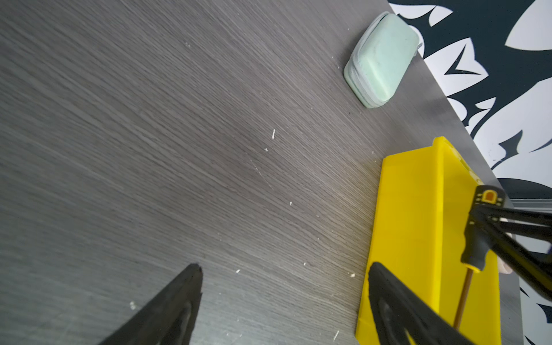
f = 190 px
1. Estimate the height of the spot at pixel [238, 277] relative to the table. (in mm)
0 millimeters
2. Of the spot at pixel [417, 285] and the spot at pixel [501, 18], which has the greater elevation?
the spot at pixel [501, 18]
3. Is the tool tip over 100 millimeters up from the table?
no
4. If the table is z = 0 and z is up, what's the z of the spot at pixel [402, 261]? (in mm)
45 millimeters
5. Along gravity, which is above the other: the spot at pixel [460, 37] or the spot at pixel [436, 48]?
the spot at pixel [460, 37]
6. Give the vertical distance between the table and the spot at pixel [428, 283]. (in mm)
70 millimeters
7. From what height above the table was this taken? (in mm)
161 millimeters
